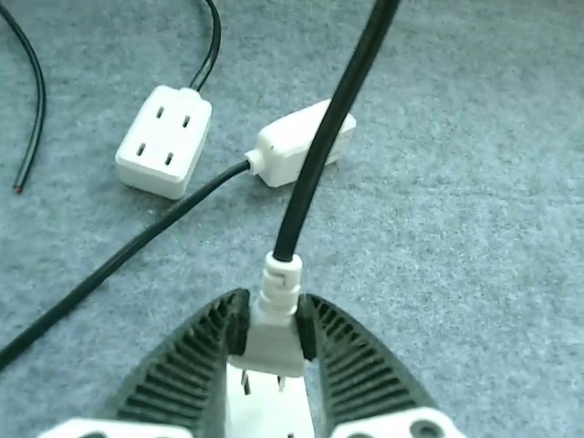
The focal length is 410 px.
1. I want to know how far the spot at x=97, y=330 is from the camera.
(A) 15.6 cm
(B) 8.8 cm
A
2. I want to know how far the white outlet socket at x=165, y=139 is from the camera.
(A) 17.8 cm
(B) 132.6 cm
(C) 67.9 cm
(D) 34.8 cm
A
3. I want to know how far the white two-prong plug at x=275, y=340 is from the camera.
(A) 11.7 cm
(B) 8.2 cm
A
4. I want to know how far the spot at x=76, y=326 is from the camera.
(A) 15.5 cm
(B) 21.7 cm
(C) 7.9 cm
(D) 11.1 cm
A
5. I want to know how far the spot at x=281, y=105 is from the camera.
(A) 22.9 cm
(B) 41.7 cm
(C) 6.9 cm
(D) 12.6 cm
A
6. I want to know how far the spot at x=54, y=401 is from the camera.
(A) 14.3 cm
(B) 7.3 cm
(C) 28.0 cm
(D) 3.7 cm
A
